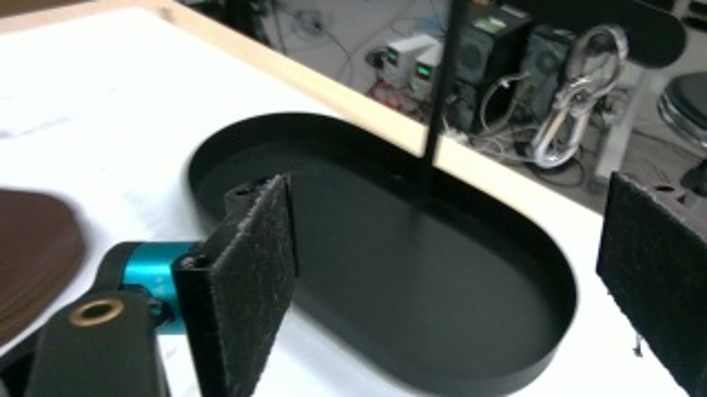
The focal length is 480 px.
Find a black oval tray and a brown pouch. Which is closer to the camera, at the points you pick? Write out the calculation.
Black oval tray: pixel (437, 282), depth ≈ 33.4 cm
Brown pouch: pixel (9, 229), depth ≈ 28.4 cm
Compare the depths: 28.4 < 33.4
Answer: brown pouch
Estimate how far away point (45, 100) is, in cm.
43.0
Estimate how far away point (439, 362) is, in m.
0.288
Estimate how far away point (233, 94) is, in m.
0.478
